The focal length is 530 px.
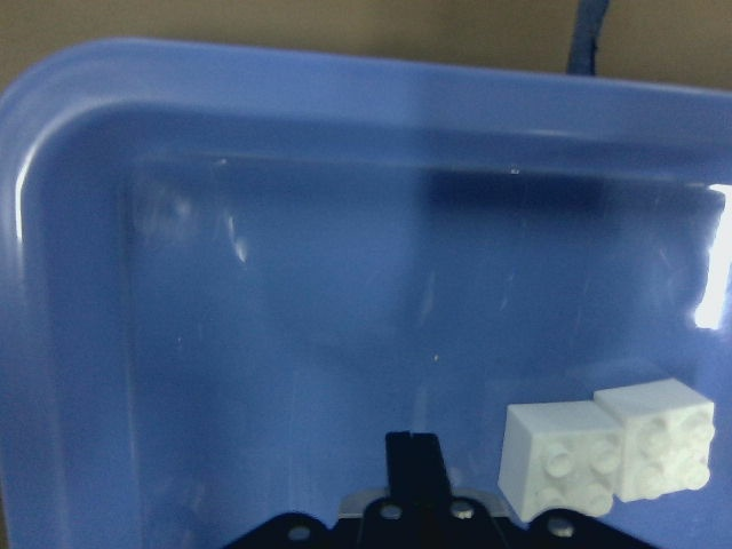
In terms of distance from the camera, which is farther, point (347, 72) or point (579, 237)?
point (579, 237)

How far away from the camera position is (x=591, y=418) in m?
0.17

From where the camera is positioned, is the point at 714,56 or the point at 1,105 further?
the point at 714,56

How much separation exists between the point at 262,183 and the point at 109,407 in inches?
3.04

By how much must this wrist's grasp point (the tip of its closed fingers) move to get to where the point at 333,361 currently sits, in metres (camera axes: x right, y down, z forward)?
(-0.024, -0.031, 0.007)

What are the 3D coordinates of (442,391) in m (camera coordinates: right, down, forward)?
(0.024, 0.038, 0.177)

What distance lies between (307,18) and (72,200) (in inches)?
2.98

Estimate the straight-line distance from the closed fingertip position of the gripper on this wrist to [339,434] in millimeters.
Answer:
27

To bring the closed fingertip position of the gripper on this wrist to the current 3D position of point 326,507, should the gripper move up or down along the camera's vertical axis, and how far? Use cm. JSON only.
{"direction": "down", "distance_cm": 2.1}

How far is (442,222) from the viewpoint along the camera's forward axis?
0.16m

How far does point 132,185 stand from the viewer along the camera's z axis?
143 millimetres

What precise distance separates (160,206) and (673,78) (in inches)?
6.22

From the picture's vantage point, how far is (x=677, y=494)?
20.8 centimetres

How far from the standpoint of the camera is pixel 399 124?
0.12m

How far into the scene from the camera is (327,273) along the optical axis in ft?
0.52

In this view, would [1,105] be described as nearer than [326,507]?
Yes

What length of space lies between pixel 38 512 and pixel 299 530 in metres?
0.07

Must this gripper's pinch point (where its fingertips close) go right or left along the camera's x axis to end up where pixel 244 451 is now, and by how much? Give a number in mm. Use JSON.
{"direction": "left", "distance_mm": 52}

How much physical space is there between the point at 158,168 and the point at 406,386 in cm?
10.0

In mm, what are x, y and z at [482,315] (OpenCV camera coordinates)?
(37, 12, 172)

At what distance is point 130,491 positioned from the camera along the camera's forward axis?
0.16 metres

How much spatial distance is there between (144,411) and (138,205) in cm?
6.2

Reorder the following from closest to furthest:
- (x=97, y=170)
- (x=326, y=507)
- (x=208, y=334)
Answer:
(x=97, y=170) < (x=208, y=334) < (x=326, y=507)

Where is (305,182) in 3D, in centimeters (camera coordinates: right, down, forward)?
(-1.8, -2.7, 15.1)

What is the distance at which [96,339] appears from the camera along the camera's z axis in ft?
0.46

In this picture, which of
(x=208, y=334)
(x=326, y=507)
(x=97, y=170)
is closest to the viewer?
(x=97, y=170)

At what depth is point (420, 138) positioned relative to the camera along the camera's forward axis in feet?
0.44
